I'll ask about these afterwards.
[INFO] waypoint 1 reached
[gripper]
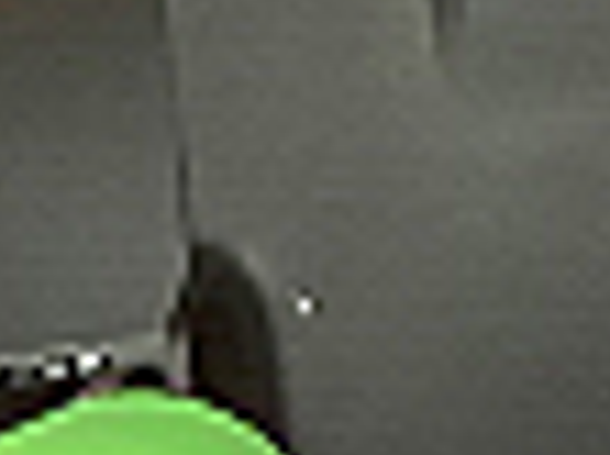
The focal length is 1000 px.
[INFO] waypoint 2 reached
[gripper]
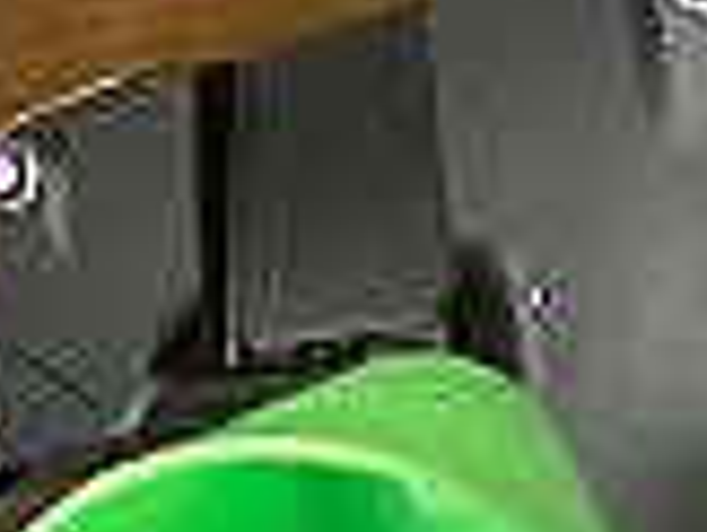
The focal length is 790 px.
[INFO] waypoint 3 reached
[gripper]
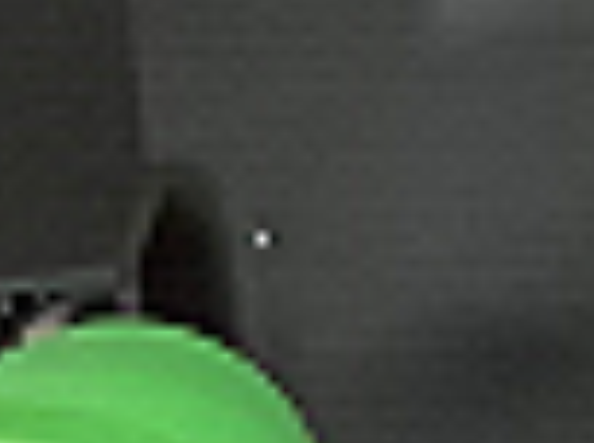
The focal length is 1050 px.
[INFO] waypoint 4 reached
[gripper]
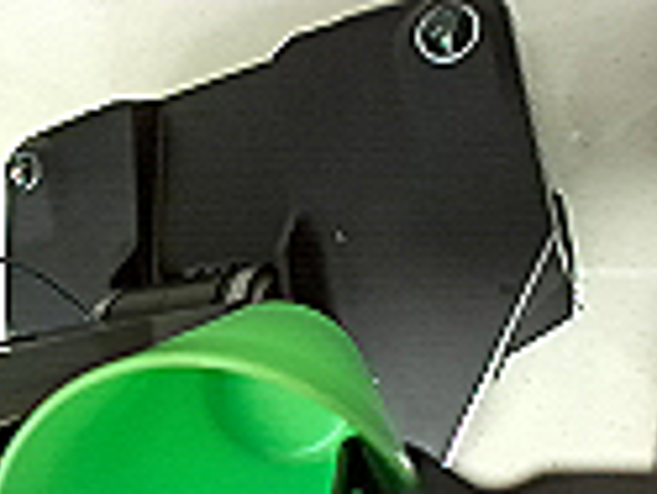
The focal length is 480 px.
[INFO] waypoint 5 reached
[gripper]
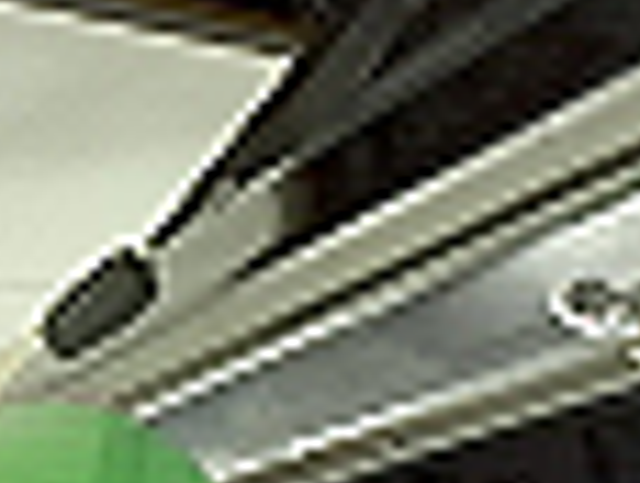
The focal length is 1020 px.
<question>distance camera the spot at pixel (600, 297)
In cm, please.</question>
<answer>22.8 cm</answer>
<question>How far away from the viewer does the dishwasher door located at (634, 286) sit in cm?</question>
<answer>22.4 cm</answer>
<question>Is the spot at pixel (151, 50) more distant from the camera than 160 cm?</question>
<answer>no</answer>
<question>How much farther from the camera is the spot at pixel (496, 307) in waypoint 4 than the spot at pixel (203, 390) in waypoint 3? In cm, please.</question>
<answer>25.0 cm</answer>
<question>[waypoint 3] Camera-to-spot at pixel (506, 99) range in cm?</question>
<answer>42.7 cm</answer>
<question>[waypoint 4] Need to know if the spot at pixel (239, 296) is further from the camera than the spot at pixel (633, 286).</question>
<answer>no</answer>
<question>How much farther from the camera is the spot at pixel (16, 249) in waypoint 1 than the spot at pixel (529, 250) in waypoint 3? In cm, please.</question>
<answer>12.6 cm</answer>
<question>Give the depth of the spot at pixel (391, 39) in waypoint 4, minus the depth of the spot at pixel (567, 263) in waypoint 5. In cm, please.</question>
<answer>21.3 cm</answer>
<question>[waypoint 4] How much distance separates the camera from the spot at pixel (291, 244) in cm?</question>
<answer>44.9 cm</answer>
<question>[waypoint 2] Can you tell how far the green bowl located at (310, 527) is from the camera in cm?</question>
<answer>17.1 cm</answer>
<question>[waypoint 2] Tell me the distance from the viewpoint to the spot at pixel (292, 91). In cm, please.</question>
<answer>60.5 cm</answer>
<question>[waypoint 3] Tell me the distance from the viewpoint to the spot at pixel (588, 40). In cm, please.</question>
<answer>42.1 cm</answer>
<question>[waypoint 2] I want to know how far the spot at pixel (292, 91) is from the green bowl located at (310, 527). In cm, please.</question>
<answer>47.4 cm</answer>
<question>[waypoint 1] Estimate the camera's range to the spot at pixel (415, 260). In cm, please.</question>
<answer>43.0 cm</answer>
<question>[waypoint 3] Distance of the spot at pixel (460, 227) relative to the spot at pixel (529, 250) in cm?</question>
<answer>2.8 cm</answer>
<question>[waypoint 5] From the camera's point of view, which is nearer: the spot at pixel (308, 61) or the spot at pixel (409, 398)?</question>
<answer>the spot at pixel (409, 398)</answer>
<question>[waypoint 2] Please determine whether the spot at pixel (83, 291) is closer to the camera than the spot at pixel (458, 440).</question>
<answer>no</answer>
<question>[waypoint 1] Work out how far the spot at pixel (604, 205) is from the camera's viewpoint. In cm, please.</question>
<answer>41.2 cm</answer>
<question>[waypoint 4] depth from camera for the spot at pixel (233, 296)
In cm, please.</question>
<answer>40.7 cm</answer>
